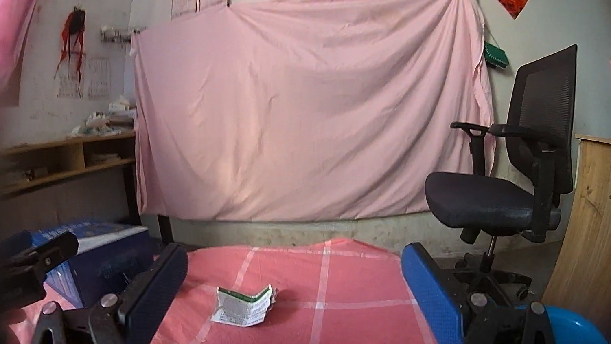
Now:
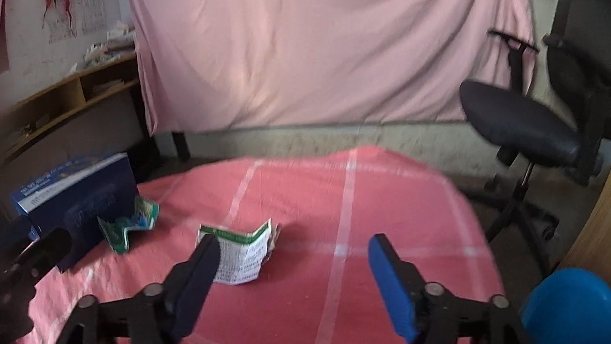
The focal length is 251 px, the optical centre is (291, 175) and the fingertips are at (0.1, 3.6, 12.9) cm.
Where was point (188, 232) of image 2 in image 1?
[204, 294]
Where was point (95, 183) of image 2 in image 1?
[119, 247]
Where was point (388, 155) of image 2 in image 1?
[355, 243]
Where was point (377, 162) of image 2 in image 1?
[346, 249]
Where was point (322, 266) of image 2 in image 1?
[307, 315]
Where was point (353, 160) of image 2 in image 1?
[328, 248]
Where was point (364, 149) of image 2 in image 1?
[337, 240]
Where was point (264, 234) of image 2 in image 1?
[267, 294]
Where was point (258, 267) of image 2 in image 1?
[263, 314]
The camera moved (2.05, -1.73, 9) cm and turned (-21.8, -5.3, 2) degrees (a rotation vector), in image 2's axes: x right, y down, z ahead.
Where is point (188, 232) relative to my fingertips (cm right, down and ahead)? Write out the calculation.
Same point in image 1: (204, 294)
Lens distortion: large, but it mostly cancels out here
With the camera's turn undone = (204, 294) rotated by (21.8, 5.3, -2) degrees = (238, 191)
Parallax in x = 238 - 188 = 50 px
Pixels from centre = 238 - 291 = -53 px
Depth = (focal length × move right - pixels from centre × move ahead) / parallax = (251 × 2.05 - (-53) × 9) / 50 = (514.55 - (-477)) / 50 = 991.55 / 50 = 19.8 cm
Right of the camera ≈ -8.9 cm
Down from the camera ≈ 4.9 cm
From the fingertips = (right, down, depth) - fingertips = (-8.9, 4.9, 19.8) - (0.1, 3.6, 12.9) = (-9.0, 1.3, 6.9) cm
Between the fingers? no
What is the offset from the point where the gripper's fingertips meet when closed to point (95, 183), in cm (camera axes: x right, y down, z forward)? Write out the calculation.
Same point in image 1: (119, 247)
Lens distortion: too large to triangulate
Estimated depth ≈ 21.2 cm
Right of the camera ≈ -21.5 cm
Down from the camera ≈ 0.9 cm
From the fingertips = (right, down, depth) - fingertips = (-21.5, 0.9, 21.2) - (0.1, 3.6, 12.9) = (-21.6, -2.7, 8.3) cm
Between the fingers? no
